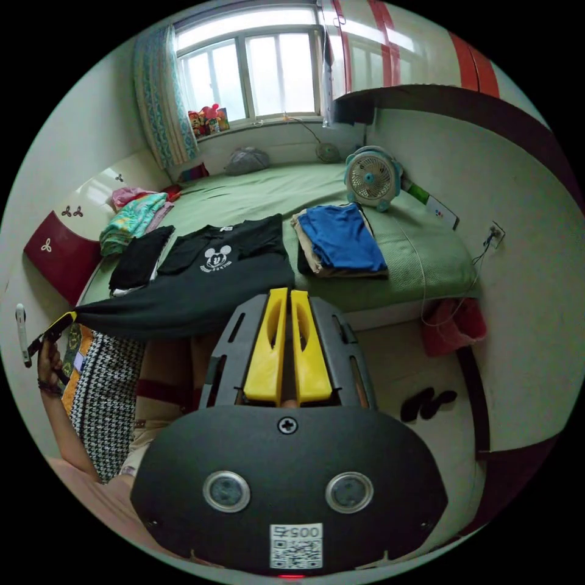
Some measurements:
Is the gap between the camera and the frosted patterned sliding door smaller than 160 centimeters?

no frosted patterned sliding door in view

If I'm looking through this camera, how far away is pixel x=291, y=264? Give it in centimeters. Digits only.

60.8

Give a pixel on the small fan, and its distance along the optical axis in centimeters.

x=372, y=173, 69.0 centimeters

